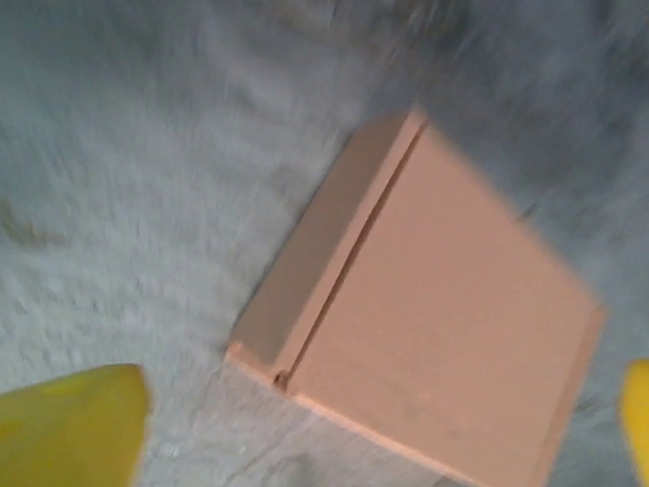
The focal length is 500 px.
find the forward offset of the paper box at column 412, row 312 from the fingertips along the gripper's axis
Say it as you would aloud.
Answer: Three inches
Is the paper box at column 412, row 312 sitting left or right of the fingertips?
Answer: Right
